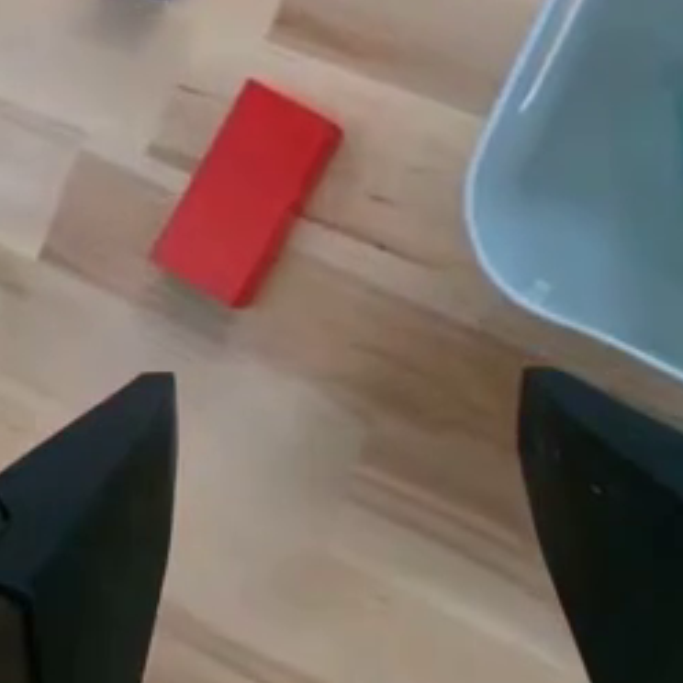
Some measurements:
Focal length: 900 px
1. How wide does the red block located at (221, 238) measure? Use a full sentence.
The real-world width of the red block located at (221, 238) is close to 3.1 centimeters.
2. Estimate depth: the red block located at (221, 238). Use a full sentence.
The estimated depth of the red block located at (221, 238) from the camera is 25.9 centimeters.
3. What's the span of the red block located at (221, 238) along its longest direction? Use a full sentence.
Tip to tip, the red block located at (221, 238) measures about 5.9 centimeters.
